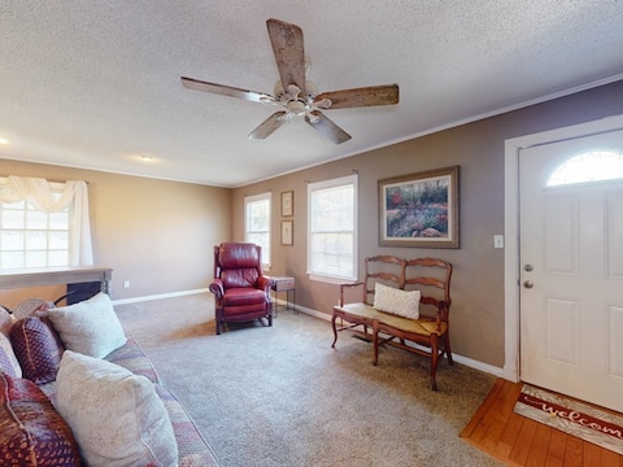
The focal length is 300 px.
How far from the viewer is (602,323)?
1.94 m

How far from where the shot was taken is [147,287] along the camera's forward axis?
587 centimetres

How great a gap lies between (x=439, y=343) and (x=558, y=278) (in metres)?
1.12

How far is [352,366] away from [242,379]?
99cm

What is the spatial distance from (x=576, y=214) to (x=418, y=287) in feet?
4.92

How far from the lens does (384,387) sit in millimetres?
2358

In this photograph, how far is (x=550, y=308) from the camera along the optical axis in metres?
2.18

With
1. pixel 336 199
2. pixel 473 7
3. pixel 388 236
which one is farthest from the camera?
pixel 336 199

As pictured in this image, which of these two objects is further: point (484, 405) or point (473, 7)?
point (484, 405)

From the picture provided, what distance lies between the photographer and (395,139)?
333cm

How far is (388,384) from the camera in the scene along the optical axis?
2.39 metres

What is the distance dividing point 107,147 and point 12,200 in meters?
1.88

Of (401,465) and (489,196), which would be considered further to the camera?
(489,196)

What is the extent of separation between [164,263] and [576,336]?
6.32 metres

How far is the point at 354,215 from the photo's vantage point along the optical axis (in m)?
3.88

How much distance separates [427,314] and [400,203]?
1.25 meters

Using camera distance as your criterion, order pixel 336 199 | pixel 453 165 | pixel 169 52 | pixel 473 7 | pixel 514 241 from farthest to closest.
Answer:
1. pixel 336 199
2. pixel 453 165
3. pixel 514 241
4. pixel 169 52
5. pixel 473 7

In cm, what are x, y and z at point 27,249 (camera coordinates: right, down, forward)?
(-419, 24, 486)

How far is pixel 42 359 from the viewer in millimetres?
1665

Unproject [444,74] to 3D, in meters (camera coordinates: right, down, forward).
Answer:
(0.96, -1.13, 2.01)

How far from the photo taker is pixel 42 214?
16.3 ft

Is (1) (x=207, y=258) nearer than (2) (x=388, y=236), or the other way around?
(2) (x=388, y=236)

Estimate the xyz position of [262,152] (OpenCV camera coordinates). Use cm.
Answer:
(-62, -110, 407)
